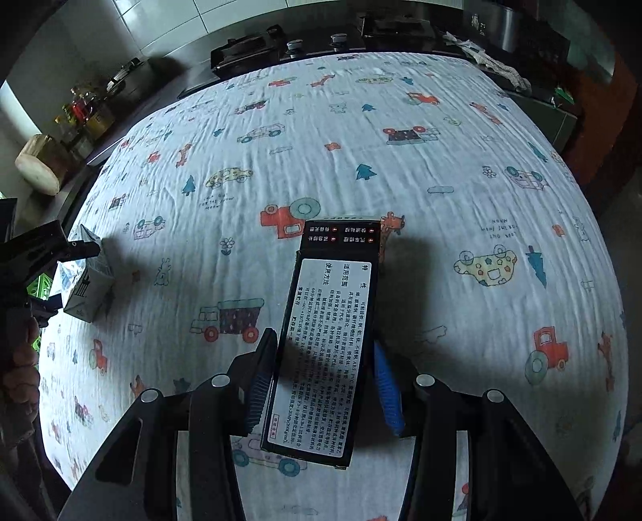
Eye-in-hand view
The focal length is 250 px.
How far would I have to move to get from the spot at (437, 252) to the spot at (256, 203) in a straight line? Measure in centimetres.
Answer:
Approx. 14.0 centimetres.
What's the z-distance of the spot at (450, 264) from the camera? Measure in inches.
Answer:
Approx. 5.5 inches.
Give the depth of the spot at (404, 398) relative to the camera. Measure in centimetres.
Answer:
Approx. 6.9 centimetres.
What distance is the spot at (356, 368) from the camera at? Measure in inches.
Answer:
Approx. 4.0 inches.
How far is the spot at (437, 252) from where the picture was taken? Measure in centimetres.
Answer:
Approx. 14.4 centimetres.
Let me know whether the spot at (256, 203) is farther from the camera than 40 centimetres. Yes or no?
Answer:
No.
